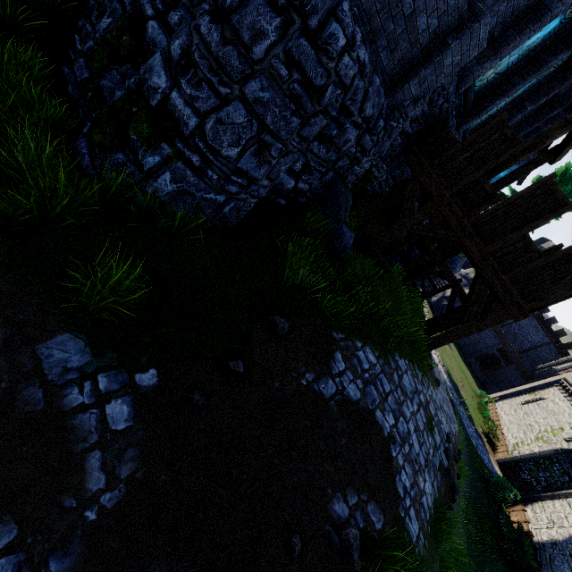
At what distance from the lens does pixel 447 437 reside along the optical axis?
7.50 meters

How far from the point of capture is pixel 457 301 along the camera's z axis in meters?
40.4

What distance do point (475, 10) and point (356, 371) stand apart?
24.8ft

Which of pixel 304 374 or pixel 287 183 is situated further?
pixel 287 183

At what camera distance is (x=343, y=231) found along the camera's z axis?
7.39m

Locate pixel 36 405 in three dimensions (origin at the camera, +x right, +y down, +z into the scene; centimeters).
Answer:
(-236, 113, 270)

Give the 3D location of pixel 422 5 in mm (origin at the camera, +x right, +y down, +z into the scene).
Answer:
(2411, -4956, 5059)

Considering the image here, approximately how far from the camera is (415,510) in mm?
4816

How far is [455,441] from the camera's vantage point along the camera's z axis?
8.31 meters

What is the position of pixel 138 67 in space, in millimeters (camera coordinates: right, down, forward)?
(-2518, -3743, 4898)

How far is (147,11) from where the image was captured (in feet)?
15.8

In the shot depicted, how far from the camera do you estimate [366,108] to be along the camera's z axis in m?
5.81

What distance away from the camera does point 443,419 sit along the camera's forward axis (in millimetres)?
7906

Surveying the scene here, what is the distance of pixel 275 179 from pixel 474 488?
2057 cm

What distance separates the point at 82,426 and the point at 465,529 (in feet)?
52.8

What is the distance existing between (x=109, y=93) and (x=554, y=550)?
27295 mm

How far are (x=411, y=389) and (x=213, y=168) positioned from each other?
245 inches

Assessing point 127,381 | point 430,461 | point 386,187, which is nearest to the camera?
point 127,381

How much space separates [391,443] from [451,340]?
5171 millimetres

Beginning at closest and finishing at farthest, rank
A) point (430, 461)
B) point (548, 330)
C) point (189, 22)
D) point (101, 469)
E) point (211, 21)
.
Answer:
point (101, 469) < point (211, 21) < point (189, 22) < point (430, 461) < point (548, 330)

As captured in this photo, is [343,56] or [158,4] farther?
[158,4]

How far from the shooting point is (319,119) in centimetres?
464

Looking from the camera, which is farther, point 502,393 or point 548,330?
point 548,330
